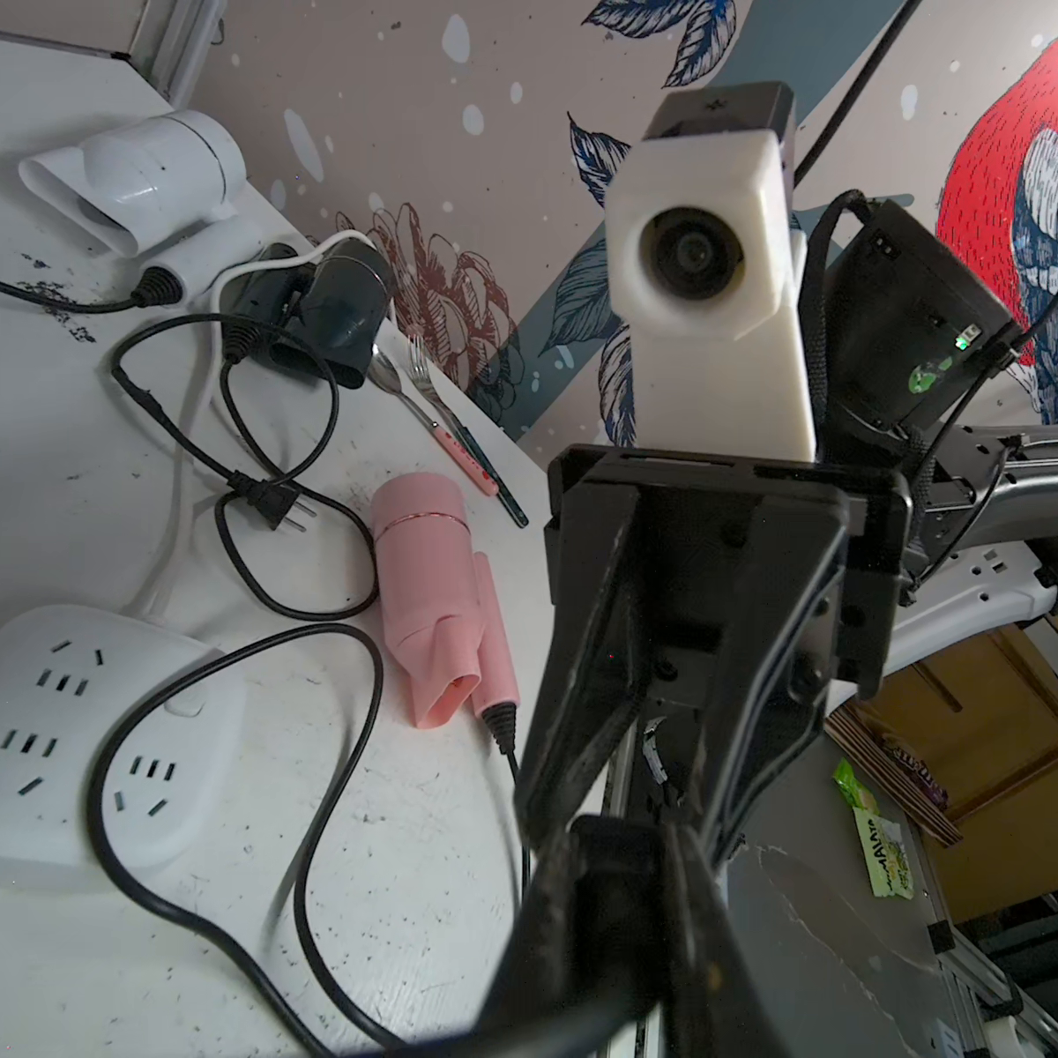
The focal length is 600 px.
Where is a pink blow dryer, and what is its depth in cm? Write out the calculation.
Location: (441, 611)
Opposite edges: (410, 474), (460, 705)
Span in the image = sqrt((460 - 410)^2 + (705 - 474)^2) = 236 px
Real span: about 15.5 cm
Distance from the camera = focal length * real span / span in the image = 600 * 15.5 / 236 = 39.4 cm
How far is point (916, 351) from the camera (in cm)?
19.7
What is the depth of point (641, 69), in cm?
54.0
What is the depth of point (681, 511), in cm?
15.7
